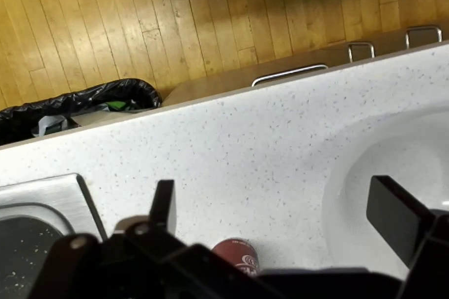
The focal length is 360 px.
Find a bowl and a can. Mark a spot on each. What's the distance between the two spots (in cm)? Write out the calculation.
Bowl: pixel (407, 141), depth ≈ 37.3 cm
Can: pixel (237, 255), depth ≈ 37.6 cm
Difference in the image plane ≈ 21.2 cm
Depth difference = 37.6 - 37.3 = 0.3 cm
Distance = sqrt(difference in the image plane^2 + depth difference^2) = sqrt(21.2^2 + 0.3^2) = 21.2 cm
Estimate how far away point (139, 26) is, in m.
1.153
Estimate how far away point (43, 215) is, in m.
0.404
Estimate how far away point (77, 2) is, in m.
1.134
